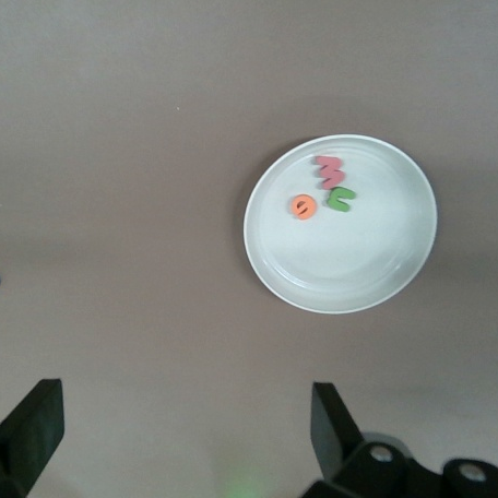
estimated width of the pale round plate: 0.198 m.
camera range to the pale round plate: 0.475 m.
